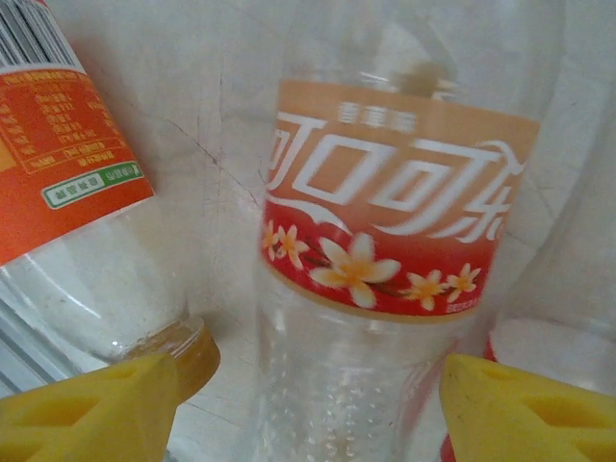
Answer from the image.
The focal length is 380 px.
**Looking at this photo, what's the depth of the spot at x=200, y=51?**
about 14.0 cm

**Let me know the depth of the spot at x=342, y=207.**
about 9.1 cm

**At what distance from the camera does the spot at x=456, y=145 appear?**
about 8.4 cm

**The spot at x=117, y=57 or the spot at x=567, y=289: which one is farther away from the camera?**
the spot at x=117, y=57

